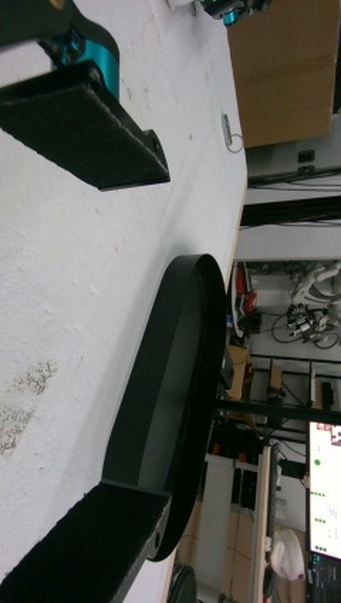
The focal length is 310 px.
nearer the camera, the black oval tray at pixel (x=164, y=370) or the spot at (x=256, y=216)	The black oval tray at pixel (x=164, y=370)
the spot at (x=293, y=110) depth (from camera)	1738 millimetres
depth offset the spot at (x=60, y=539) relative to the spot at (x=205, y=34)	-342 millimetres
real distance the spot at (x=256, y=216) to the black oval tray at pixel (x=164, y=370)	1360 millimetres
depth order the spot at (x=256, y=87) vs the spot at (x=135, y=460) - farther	The spot at (x=256, y=87)
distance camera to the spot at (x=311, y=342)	3286 millimetres
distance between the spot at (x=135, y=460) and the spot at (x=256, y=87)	2045 millimetres
